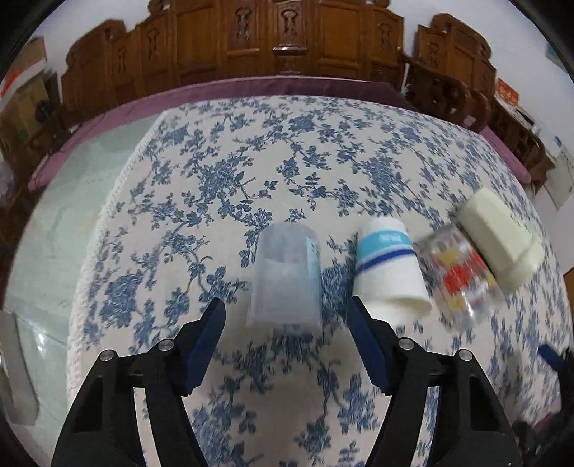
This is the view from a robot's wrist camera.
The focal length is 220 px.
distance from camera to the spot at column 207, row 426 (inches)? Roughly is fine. 5 in
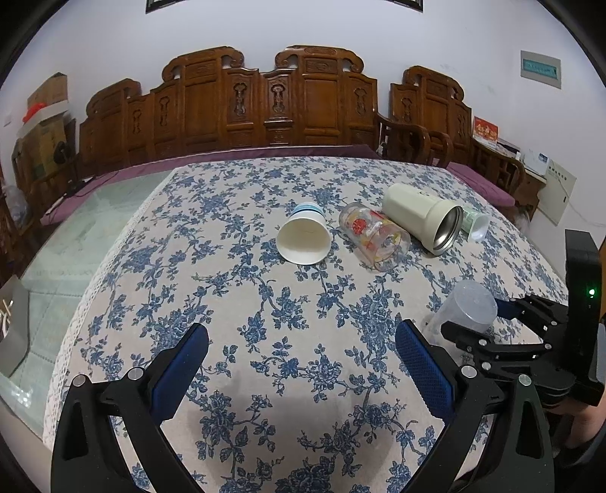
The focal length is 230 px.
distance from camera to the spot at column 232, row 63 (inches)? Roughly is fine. 38 in
